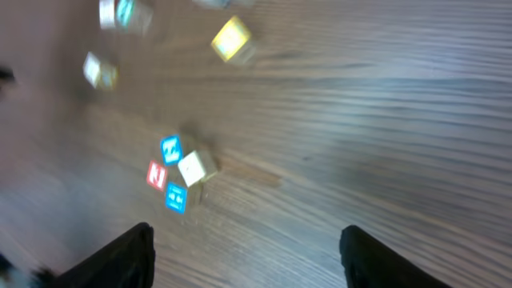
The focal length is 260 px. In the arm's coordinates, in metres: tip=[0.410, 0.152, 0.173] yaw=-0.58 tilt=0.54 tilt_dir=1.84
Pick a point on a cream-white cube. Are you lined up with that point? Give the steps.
Cream-white cube: at (196, 165)
Where the gripper would land: (330, 165)
Error right in the image ~ -0.142 m
Error up in the image ~ -0.006 m
Image right, in the arm's axes = (cos(yaw), sin(yaw)) = (cos(-0.58), sin(-0.58)) = (0.836, -0.548)
Image up, in the arm's axes = (-sin(yaw), cos(yaw)) = (0.548, 0.836)
Move = error right * image right + error up * image up = -0.142 * (0.836, -0.548) + (-0.006) * (0.548, 0.836) = (-0.122, 0.073) m
New position = tip + move = (0.410, 0.152) + (-0.122, 0.073) = (0.288, 0.225) m
Distance to move = sqrt((-0.122)**2 + 0.073**2) = 0.142 m
Lined up (within 0.02 m)? 0.142 >= 0.02, so no
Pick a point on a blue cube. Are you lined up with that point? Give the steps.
Blue cube: at (177, 192)
Where the gripper would land: (330, 165)
Error right in the image ~ -0.173 m
Error up in the image ~ -0.041 m
Image right, in the arm's axes = (cos(yaw), sin(yaw)) = (cos(-0.58), sin(-0.58)) = (0.836, -0.548)
Image up, in the arm's axes = (-sin(yaw), cos(yaw)) = (0.548, 0.836)
Move = error right * image right + error up * image up = -0.173 * (0.836, -0.548) + (-0.041) * (0.548, 0.836) = (-0.167, 0.061) m
New position = tip + move = (0.410, 0.152) + (-0.167, 0.061) = (0.243, 0.213) m
Distance to move = sqrt((-0.167)**2 + 0.061**2) = 0.178 m
Lined up (within 0.02 m)? 0.178 >= 0.02, so no
